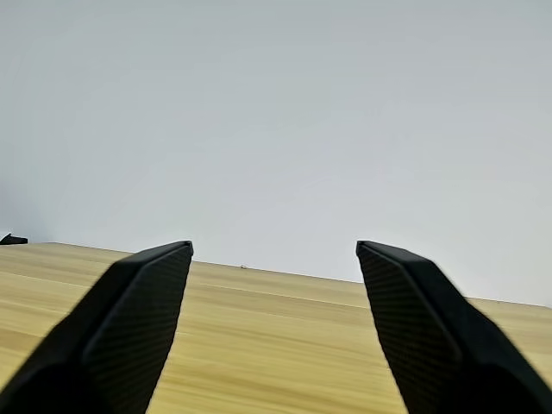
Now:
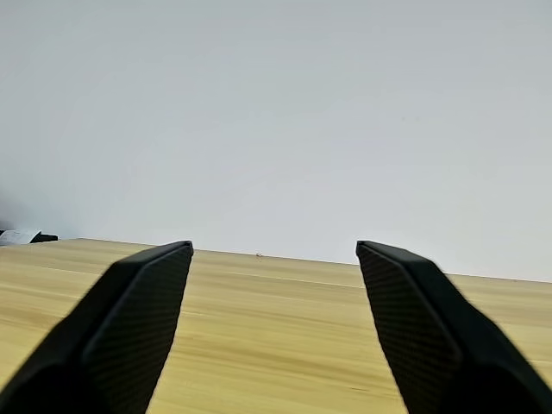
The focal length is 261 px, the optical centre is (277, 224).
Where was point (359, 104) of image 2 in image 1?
[350, 120]
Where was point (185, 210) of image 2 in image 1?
[168, 217]
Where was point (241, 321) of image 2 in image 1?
[220, 341]
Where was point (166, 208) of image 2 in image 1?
[148, 214]
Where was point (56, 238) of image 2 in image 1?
[26, 241]
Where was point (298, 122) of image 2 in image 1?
[290, 134]
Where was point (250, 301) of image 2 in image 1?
[231, 318]
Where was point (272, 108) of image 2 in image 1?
[263, 118]
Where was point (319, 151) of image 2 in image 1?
[310, 164]
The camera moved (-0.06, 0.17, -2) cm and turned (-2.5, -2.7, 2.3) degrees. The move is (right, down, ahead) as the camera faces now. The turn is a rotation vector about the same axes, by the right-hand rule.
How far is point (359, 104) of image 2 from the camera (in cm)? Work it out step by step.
Same point in image 1: (350, 120)
Lens distortion: small
With the camera's turn undone = (350, 120) rotated by (2.5, 2.7, -2.3) degrees = (360, 102)
Shift in y = 102 - 104 = -2 px, too small to triangulate
Estimated depth ~ 61.1 cm
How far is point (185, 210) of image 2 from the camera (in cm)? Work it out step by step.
Same point in image 1: (168, 217)
Lens distortion: small
With the camera's turn undone = (168, 217) rotated by (2.5, 2.7, -2.3) degrees = (182, 210)
Shift in x = 182 - 185 = -3 px, too small to triangulate
Estimated depth ~ 74.5 cm
